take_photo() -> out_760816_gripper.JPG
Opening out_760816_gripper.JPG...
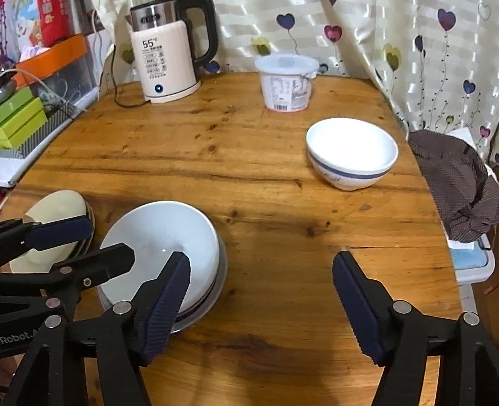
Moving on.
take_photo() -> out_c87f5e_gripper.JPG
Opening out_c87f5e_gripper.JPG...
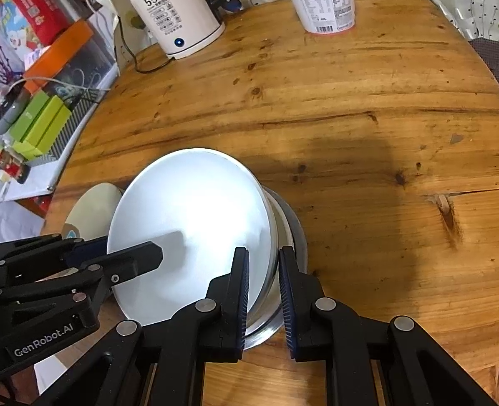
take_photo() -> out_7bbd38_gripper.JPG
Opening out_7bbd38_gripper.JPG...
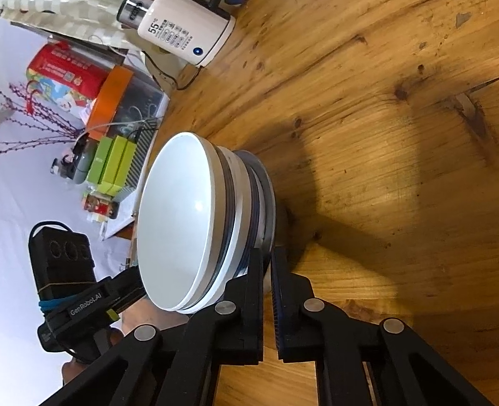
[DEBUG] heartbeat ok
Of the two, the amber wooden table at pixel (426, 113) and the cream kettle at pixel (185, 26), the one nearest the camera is the amber wooden table.
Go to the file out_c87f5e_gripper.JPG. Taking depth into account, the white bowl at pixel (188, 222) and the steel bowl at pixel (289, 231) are 2.9 inches apart.
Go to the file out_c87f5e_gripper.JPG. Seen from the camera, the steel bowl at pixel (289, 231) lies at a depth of 5.8 inches.
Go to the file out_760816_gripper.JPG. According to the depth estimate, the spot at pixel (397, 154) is 10.1 inches from the camera.
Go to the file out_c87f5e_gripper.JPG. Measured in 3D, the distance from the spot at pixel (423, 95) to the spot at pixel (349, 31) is 7.0 inches.
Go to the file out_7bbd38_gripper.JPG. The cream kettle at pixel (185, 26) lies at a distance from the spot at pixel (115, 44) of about 10.8 inches.
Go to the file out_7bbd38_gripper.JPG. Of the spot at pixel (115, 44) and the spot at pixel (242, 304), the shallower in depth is the spot at pixel (242, 304).
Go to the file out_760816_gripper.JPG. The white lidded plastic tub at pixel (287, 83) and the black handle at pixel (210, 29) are 9.4 inches apart.
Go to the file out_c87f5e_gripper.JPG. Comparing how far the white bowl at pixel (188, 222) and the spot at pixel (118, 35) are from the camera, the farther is the spot at pixel (118, 35).
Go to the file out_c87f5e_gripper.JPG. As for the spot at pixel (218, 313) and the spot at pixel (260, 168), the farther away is the spot at pixel (260, 168).
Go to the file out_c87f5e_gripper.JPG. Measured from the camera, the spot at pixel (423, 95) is 8.3 inches away.
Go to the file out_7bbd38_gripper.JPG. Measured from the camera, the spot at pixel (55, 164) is 41.0 inches away.
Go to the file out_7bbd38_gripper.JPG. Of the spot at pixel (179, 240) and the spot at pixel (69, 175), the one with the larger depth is the spot at pixel (69, 175).
